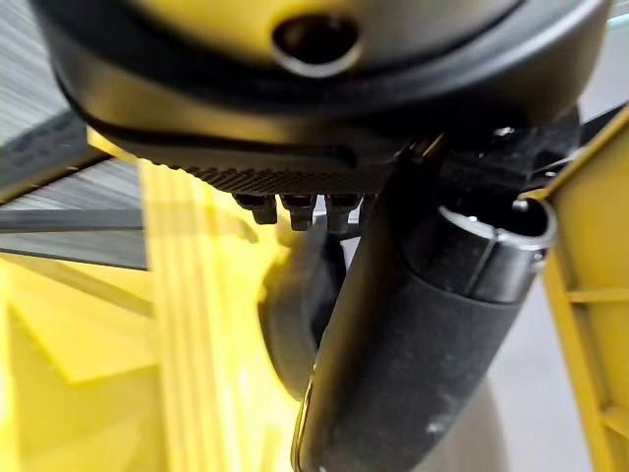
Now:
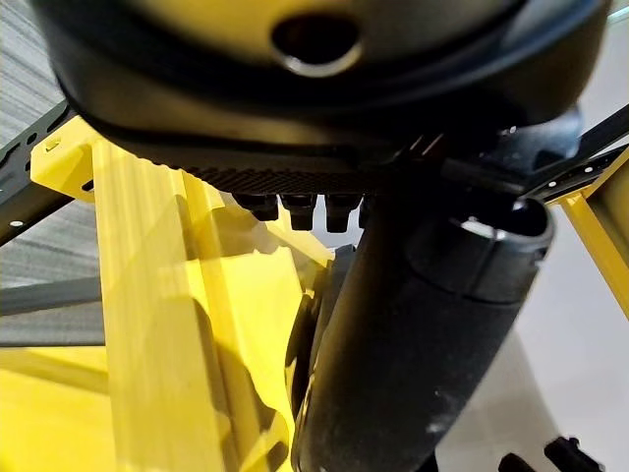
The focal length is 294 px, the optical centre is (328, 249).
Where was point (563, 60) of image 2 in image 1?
on the gripper
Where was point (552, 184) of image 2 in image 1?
hidden
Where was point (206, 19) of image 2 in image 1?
on the gripper
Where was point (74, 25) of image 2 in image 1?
on the gripper
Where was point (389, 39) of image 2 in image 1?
on the gripper
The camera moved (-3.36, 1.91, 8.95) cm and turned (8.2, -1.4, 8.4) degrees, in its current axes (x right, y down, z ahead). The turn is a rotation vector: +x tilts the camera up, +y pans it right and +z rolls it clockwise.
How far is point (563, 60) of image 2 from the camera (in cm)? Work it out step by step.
Same point in image 1: it moves with the camera, so can't triangulate
Depth ≈ 4.0 cm
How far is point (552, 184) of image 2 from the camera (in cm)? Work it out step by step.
Same point in image 1: hidden, so can't triangulate
Depth ≈ 44.8 cm
